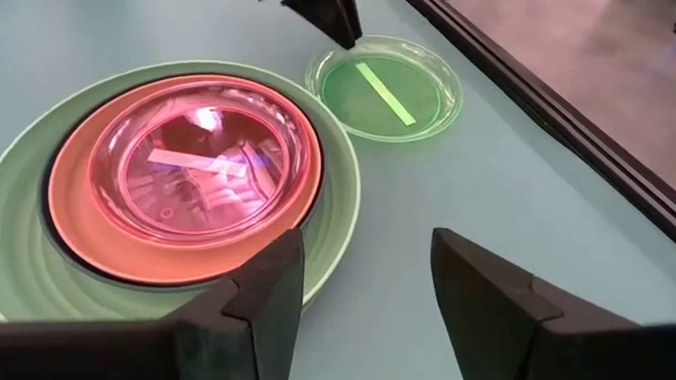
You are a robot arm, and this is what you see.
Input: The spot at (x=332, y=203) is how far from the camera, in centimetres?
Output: About 27.0 centimetres
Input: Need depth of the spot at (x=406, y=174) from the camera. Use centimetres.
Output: About 32.7 centimetres
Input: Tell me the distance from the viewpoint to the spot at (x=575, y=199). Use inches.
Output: About 12.9 inches
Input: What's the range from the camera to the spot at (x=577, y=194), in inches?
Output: About 13.1 inches
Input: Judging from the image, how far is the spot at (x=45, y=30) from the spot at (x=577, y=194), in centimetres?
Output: About 54.6 centimetres
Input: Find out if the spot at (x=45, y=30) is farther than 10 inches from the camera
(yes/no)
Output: Yes
